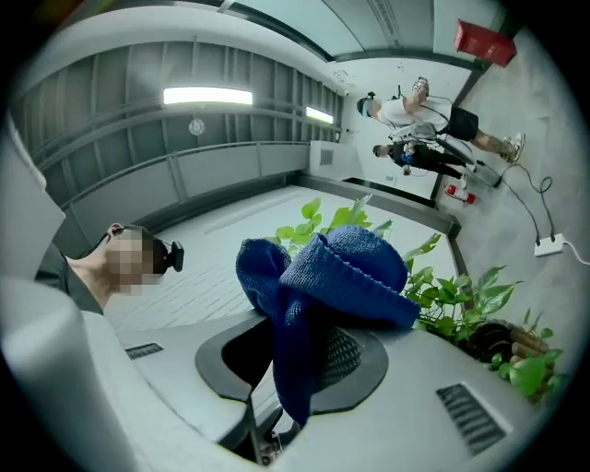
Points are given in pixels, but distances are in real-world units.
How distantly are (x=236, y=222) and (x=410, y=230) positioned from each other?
2.462 meters

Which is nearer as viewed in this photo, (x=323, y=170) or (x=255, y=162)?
(x=255, y=162)

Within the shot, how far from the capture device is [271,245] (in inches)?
4.03

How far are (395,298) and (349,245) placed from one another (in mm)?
43

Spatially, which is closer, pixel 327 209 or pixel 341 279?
pixel 341 279

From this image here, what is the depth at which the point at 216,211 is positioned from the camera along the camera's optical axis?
220.8cm

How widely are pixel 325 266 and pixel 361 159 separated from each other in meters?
5.177

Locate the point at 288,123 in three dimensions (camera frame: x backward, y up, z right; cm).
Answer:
(-269.7, 254.0, -14.8)

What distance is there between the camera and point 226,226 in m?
1.761

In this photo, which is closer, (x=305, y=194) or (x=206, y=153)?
(x=206, y=153)

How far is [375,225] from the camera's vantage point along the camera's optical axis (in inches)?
70.28

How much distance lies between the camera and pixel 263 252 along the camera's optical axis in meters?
0.097

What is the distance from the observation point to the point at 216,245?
1.426m

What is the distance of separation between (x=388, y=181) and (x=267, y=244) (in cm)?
510.0

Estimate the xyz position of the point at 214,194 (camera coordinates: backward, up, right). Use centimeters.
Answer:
(-223.6, 70.3, -141.7)

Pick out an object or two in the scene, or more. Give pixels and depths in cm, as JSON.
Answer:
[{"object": "cloth", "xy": [322, 273], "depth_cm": 7.9}]

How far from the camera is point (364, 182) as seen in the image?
14.221 feet

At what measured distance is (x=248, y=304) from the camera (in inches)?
34.65
